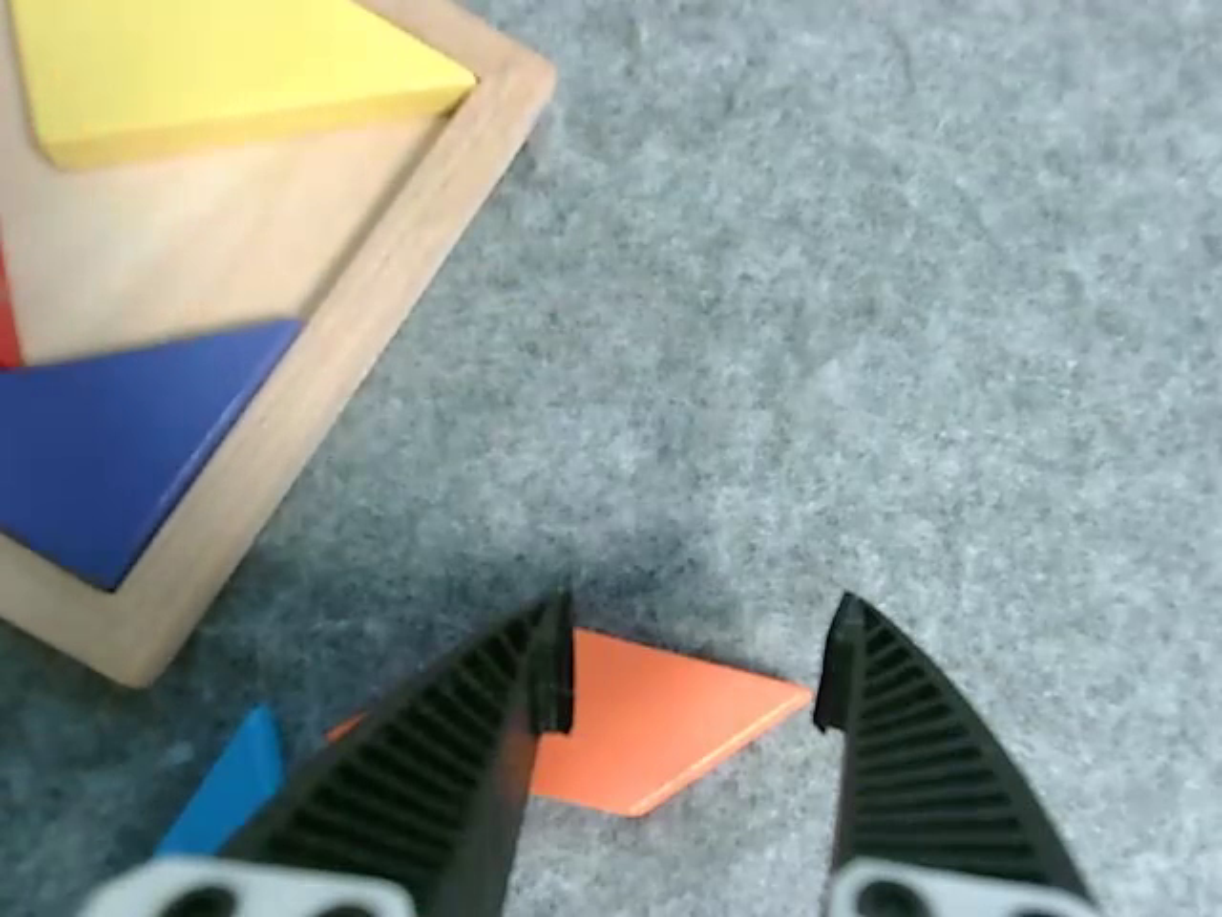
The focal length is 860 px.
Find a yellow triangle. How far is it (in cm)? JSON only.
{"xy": [128, 77], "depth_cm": 14.0}
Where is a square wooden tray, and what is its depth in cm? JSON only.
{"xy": [367, 209], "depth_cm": 14.7}
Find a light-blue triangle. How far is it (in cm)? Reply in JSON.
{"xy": [243, 778], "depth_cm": 12.2}
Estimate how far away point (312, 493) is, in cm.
14.0
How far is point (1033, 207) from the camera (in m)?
0.178
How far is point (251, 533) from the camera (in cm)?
13.3
